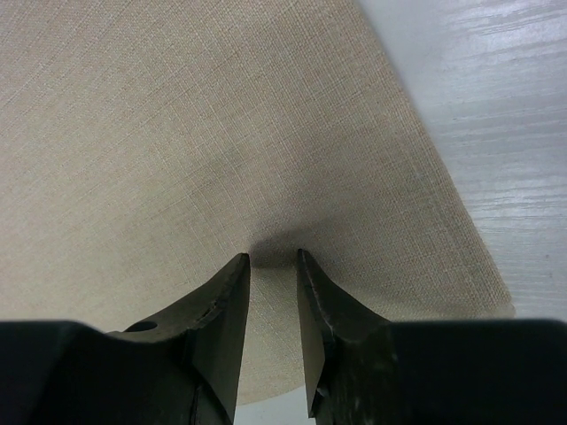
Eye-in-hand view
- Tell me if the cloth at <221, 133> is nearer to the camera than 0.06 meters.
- No.
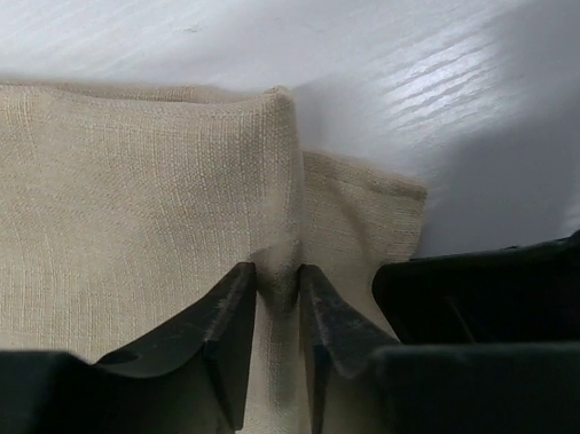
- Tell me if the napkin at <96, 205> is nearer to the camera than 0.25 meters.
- Yes.
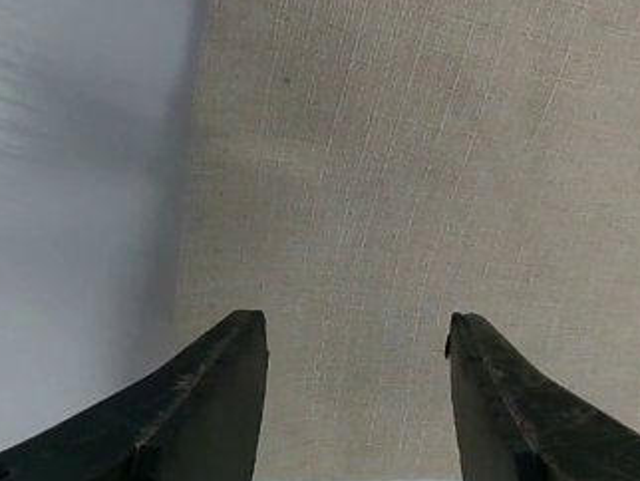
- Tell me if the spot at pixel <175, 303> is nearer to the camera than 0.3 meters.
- Yes.
